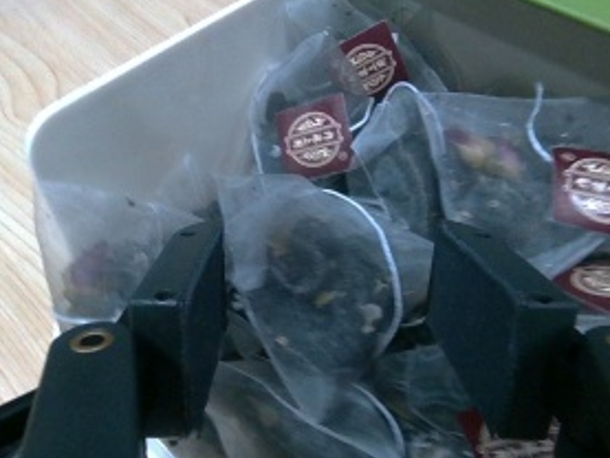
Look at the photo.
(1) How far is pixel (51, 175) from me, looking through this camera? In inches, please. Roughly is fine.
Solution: 4
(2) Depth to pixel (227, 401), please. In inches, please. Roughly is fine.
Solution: 3
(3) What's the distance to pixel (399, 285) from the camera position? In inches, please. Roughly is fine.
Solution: 3
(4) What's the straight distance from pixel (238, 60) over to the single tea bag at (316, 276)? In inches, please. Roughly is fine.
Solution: 3
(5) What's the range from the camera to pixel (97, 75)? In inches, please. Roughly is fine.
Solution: 11
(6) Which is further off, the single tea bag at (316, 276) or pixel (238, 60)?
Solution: pixel (238, 60)
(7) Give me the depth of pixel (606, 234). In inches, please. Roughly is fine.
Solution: 4
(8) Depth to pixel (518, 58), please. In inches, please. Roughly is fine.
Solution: 5
